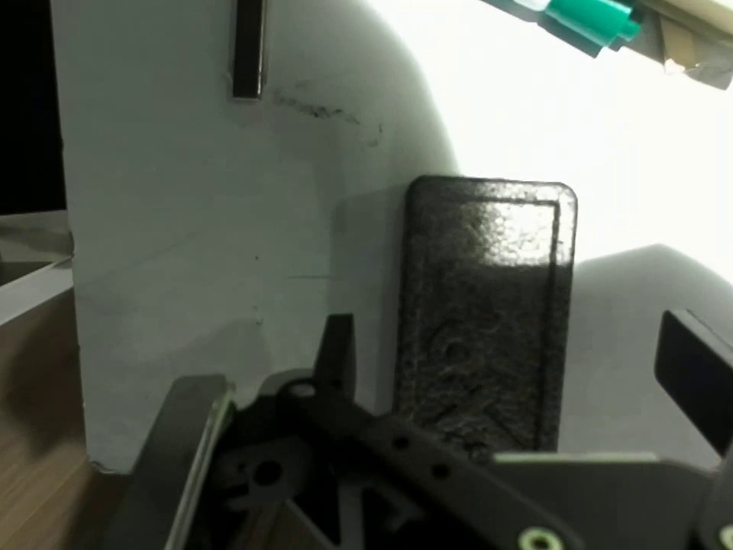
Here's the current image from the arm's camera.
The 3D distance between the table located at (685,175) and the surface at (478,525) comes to 156 millimeters.
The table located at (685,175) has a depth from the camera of 179 millimeters.
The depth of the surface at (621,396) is 180 millimeters.
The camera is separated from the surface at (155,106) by 207 millimeters.
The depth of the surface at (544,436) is 166 millimeters.
